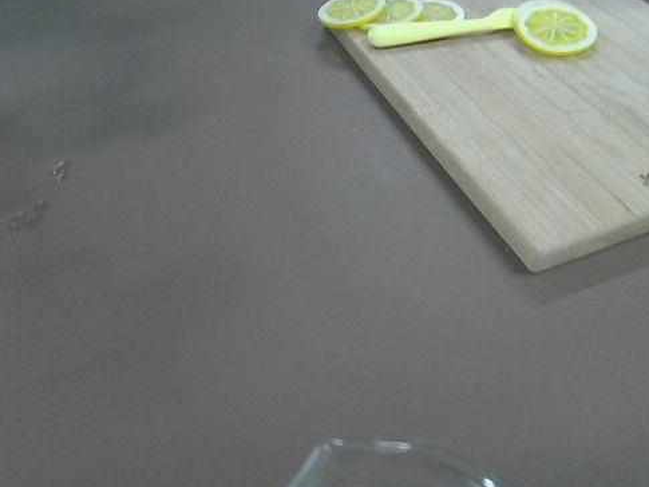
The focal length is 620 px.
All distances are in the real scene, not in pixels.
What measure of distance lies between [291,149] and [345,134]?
0.041 meters

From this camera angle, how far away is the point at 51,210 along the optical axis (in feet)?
1.337

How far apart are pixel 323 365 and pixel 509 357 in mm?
91

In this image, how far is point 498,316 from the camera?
32.0 centimetres

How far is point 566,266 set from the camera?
0.338 meters

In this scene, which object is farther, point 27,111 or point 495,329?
point 27,111

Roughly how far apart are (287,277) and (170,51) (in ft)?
0.959

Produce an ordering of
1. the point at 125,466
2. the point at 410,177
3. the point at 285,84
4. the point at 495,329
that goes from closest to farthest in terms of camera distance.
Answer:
the point at 125,466
the point at 495,329
the point at 410,177
the point at 285,84

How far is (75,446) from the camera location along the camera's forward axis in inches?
11.35

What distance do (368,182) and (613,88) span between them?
18.3 centimetres

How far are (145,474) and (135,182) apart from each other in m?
0.210

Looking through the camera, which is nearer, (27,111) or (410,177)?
(410,177)

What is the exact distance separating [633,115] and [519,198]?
0.114 meters

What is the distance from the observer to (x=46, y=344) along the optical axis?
0.331 meters

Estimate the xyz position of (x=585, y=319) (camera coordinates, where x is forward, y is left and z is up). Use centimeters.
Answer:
(31.4, -13.3, -3.9)

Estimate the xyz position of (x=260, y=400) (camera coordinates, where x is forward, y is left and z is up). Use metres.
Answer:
(0.297, 0.031, -0.075)

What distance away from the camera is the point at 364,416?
0.286 m

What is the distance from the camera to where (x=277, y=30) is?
1.823 ft

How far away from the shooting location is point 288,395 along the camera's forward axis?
297 mm

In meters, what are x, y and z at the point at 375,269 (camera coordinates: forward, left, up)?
(0.349, -0.029, -0.015)

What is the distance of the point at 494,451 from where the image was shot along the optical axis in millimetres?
270

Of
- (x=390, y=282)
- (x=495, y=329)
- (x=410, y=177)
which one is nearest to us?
(x=495, y=329)
